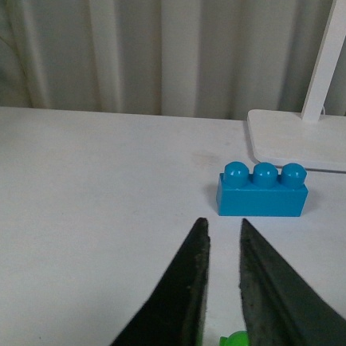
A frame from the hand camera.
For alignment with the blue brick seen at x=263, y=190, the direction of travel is right.
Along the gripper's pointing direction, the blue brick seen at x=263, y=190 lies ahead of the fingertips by 0.213 meters.
